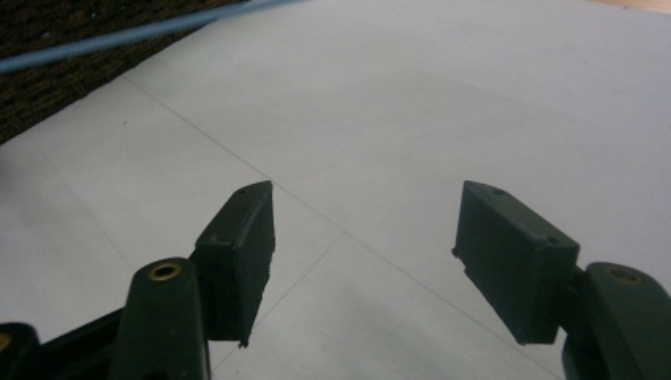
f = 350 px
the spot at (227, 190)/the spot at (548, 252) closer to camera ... the spot at (548, 252)
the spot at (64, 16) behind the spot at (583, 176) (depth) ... 3.4 in
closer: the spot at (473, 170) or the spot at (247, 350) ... the spot at (247, 350)
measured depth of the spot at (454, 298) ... 6.3 in
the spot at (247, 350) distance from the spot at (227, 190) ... 3.9 in
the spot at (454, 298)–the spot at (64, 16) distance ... 13.9 in
